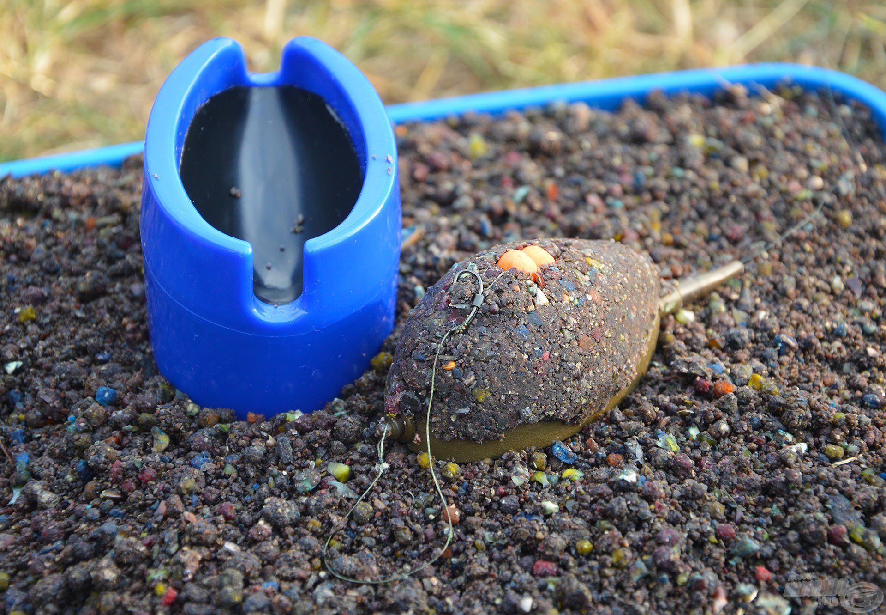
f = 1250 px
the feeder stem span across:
4 millimeters
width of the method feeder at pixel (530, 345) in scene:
31 millimeters
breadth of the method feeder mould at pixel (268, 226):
43 millimeters
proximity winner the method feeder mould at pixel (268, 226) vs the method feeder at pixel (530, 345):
the method feeder
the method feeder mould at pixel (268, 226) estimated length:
62 millimeters
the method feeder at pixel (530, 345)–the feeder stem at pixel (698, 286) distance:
51 millimeters
